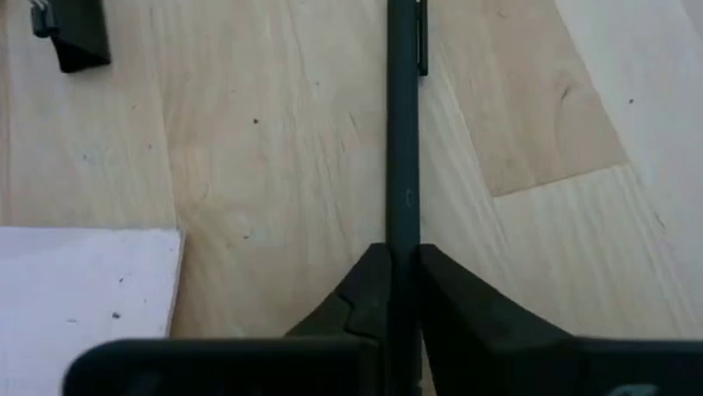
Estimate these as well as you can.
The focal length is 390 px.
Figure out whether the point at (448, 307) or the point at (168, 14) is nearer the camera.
point at (448, 307)
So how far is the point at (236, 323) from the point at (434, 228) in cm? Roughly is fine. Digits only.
5
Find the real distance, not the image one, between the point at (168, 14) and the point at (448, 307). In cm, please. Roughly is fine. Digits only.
10
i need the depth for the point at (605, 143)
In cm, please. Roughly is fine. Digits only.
10
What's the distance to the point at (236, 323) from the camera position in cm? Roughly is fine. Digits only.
8
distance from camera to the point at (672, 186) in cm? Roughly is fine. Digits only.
10
